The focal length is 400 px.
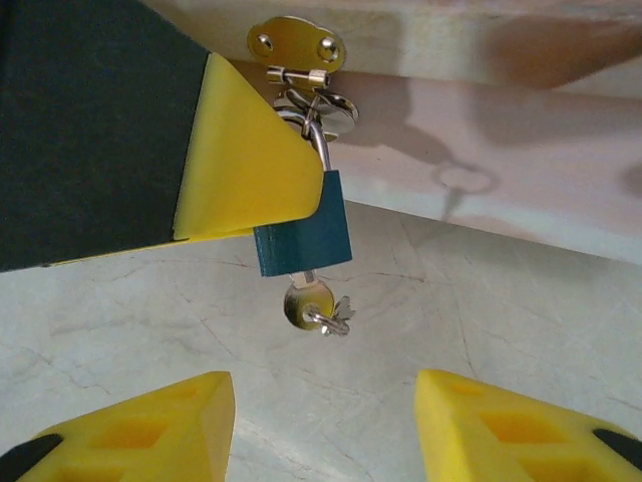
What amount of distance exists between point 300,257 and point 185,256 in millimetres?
153

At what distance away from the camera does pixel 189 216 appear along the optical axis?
7.0cm

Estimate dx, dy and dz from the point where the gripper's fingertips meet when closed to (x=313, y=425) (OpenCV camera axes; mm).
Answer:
(-3, 56, 103)

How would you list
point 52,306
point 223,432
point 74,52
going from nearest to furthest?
point 74,52, point 223,432, point 52,306

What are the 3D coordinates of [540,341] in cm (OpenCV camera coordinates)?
(9.8, 4.4, 17.2)

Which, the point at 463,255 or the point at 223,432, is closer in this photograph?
the point at 223,432

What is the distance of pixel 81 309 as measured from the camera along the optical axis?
24.8 centimetres

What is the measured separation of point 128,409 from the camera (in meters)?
0.073

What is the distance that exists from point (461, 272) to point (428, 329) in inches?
1.23

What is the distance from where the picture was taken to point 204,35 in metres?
0.096

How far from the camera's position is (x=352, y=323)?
0.646 feet

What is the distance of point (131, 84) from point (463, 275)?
0.530ft

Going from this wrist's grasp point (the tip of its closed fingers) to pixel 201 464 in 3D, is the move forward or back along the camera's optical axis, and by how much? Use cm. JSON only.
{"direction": "back", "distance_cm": 2.0}

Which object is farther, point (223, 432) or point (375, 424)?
point (375, 424)

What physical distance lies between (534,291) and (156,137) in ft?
0.558

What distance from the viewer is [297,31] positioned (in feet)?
0.279

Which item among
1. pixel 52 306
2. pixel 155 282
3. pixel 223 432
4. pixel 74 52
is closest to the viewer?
pixel 74 52

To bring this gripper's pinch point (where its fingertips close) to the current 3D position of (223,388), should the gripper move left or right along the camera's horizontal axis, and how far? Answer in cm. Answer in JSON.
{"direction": "left", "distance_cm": 2.2}

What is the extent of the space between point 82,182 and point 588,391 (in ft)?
0.643

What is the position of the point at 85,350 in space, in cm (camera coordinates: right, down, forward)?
(-14.3, 6.7, 24.3)

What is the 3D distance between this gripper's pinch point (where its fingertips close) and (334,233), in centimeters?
3.8

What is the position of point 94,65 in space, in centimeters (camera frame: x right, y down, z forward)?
(-3.6, -2.8, 6.3)

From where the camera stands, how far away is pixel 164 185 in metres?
0.068

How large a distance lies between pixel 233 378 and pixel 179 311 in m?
0.050

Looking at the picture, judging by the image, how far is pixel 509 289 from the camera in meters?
0.178

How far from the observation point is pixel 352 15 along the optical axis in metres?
0.078
